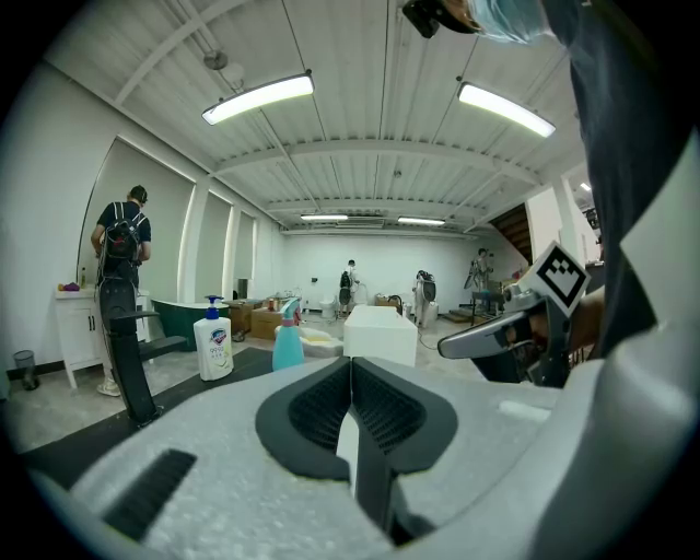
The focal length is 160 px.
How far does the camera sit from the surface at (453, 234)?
4.49 m
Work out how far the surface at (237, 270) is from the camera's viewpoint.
3.32 m
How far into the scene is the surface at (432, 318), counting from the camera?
4.30 m
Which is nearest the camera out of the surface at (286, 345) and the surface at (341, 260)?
the surface at (286, 345)
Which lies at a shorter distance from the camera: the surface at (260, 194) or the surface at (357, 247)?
the surface at (260, 194)
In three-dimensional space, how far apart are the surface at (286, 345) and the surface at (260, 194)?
4.05 m
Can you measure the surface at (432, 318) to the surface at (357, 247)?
3.00 m
